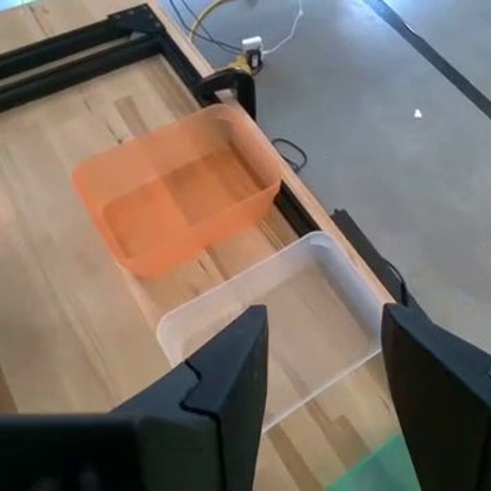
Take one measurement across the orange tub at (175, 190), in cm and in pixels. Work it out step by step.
Physical size ~ 13.7 cm
Opposite edges: (155, 132), (216, 241)
Size in pixels = sqrt((216 - 155)**2 + (241 - 132)**2) = 125 px
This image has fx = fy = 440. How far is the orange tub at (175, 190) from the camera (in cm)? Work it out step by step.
Distance from the camera = focal length * physical size / size in pixels = 440 * 13.7 / 125 = 48.2 cm
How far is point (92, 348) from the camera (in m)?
0.425
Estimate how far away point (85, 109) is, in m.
0.553
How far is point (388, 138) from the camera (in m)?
1.699
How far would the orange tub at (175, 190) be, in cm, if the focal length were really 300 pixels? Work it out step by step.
Distance from the camera = focal length * physical size / size in pixels = 300 * 13.7 / 125 = 32.9 cm
